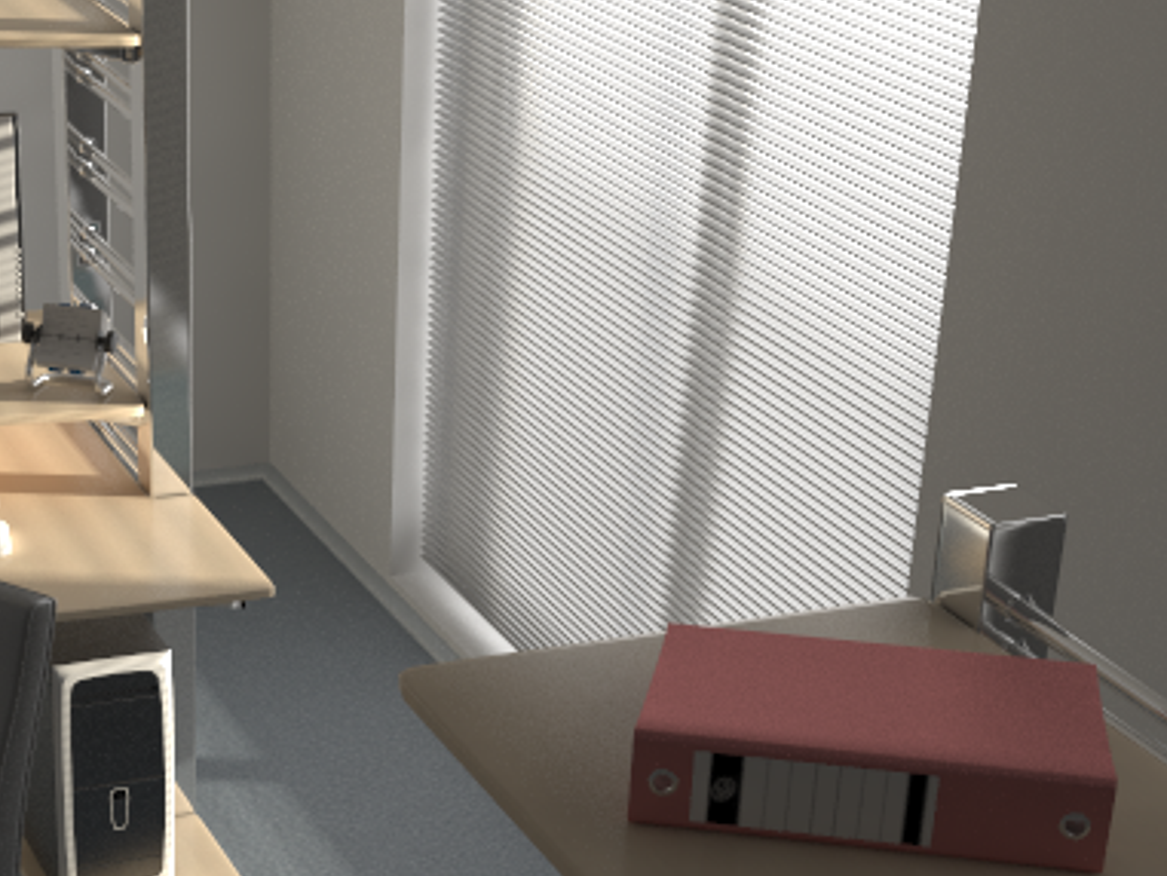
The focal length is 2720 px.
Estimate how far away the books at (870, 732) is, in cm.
194.5
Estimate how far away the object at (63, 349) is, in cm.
440.0
